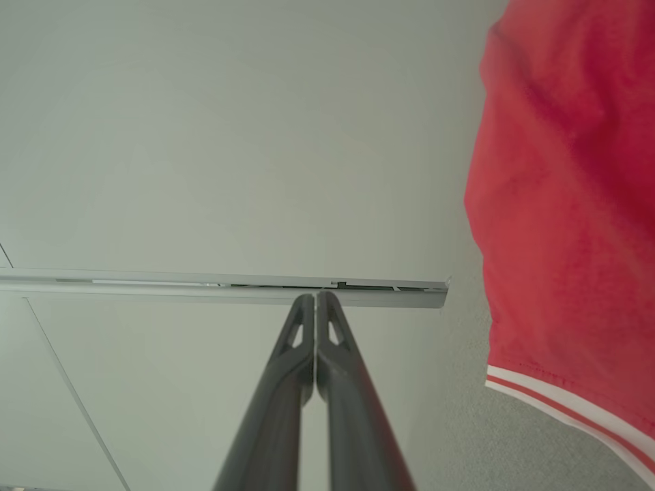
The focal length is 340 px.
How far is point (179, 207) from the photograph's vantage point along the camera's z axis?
739mm

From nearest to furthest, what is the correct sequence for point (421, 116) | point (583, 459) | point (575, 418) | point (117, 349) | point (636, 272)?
point (636, 272) → point (575, 418) → point (583, 459) → point (421, 116) → point (117, 349)

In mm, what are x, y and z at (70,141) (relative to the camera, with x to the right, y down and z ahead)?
(-535, -218, 687)

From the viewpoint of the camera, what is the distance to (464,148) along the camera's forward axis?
2.138 feet

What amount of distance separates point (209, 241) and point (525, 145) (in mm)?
716

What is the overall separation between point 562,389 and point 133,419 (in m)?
1.306

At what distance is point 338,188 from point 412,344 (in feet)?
1.470

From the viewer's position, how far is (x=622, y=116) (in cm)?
11.8

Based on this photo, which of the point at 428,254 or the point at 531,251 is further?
the point at 428,254

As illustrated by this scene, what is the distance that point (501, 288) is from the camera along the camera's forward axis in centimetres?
18.7

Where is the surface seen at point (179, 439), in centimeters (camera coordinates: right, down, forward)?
(-51.5, 67.7, 110.0)

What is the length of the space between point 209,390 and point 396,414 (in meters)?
0.562

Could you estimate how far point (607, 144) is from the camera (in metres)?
0.119

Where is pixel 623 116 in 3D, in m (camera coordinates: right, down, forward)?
(0.100, -0.044, 0.117)

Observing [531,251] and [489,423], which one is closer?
[531,251]

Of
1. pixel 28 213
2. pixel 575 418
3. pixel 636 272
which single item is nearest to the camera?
pixel 636 272

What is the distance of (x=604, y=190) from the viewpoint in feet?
0.380

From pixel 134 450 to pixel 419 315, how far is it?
3.786 feet

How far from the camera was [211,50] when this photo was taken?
60.6 cm

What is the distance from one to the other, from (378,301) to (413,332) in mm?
130

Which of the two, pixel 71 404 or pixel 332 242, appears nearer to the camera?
pixel 332 242

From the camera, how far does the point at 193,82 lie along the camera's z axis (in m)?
0.631

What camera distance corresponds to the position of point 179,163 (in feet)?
2.286
